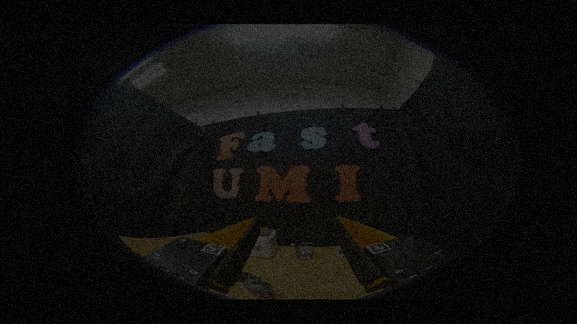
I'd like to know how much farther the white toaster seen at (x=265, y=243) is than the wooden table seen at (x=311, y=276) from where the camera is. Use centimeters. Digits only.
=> 22.9
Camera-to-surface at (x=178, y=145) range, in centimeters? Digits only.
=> 104.8
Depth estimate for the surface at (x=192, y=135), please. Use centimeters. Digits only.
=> 122.5
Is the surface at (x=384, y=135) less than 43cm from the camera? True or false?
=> false
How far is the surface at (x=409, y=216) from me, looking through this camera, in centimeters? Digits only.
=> 81.2
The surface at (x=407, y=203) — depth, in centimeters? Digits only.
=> 84.7
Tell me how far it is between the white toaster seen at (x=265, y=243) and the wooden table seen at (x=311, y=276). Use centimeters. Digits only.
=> 33.4
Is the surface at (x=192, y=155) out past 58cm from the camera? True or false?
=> true
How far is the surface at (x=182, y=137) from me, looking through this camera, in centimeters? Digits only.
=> 109.8
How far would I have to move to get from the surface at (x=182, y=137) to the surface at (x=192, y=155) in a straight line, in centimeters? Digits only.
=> 23.3
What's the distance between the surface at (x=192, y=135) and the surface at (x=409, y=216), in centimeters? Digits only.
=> 213.5
